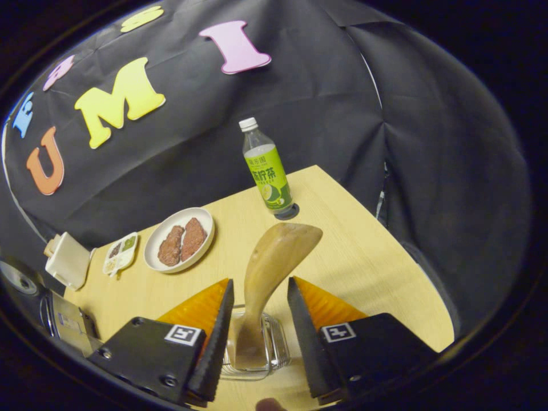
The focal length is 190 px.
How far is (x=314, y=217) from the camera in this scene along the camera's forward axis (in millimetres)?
329

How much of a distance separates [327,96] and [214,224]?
0.581m

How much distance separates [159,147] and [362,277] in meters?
0.641

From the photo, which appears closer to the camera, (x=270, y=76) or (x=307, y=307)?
(x=307, y=307)

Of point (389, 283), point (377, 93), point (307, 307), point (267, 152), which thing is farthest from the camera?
point (377, 93)

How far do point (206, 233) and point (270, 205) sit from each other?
0.510 ft

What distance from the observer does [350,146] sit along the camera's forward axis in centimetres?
62.0

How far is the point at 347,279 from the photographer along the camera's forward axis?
21.2 cm

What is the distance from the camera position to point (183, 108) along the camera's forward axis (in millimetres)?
430

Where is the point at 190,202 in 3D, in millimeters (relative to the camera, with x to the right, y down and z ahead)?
(-305, -12, 618)

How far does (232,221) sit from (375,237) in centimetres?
29.1

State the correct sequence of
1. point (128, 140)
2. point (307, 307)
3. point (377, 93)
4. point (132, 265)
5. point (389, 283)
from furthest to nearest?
point (377, 93) → point (128, 140) → point (132, 265) → point (389, 283) → point (307, 307)

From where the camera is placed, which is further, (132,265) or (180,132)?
(180,132)

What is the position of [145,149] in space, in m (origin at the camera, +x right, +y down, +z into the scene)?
(-0.415, -0.215, 0.460)

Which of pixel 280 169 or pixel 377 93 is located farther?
pixel 377 93

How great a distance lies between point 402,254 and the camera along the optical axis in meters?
0.209

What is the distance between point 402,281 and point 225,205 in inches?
16.50

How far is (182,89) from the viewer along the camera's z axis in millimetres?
393

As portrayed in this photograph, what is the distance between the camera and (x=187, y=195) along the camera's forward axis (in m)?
0.598

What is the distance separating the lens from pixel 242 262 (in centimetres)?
29.6

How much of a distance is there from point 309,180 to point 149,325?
16.61 inches

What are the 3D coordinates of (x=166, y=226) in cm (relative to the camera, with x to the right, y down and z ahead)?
(-28.4, 6.3, 42.3)

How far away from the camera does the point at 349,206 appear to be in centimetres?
32.1
